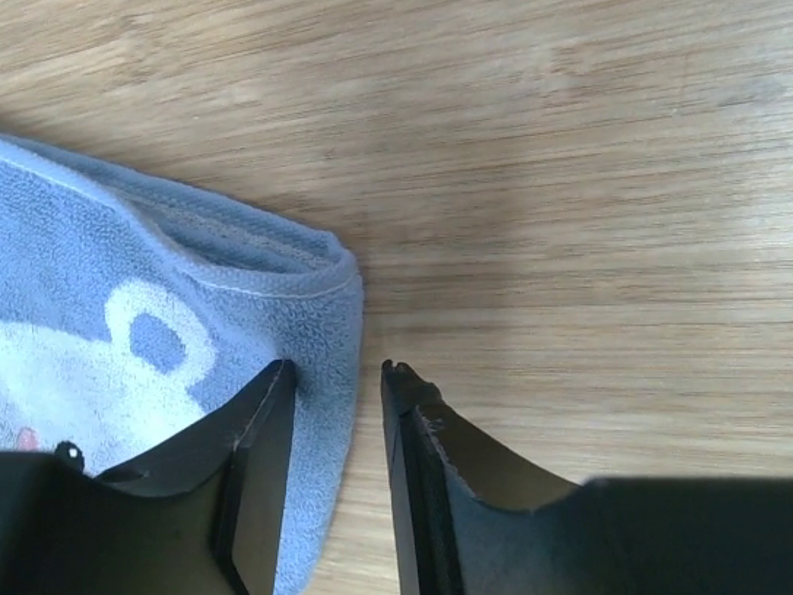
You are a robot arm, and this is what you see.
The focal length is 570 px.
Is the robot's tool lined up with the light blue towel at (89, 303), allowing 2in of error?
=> No.
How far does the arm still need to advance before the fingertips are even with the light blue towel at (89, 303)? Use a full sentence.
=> The forward offset of the light blue towel at (89, 303) from the gripper's fingertips along the gripper's axis is 1.1in.
